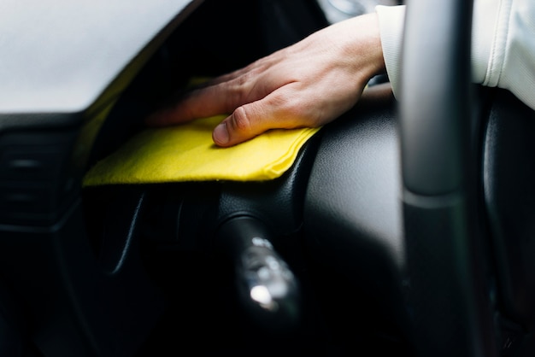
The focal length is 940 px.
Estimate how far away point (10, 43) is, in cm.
59.0
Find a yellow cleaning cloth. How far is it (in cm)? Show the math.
Position in the image: (197, 156)
Edges: (86, 173), (319, 129)
Size in the image = √((319 - 86)² + (173 - 129)²) = 237 px
True size ≈ 16.5 cm
Depth = focal length · true size / size in the image = 940 · 16.5 / 237 = 65.4 cm
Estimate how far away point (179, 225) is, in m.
0.651
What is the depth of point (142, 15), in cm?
61.0
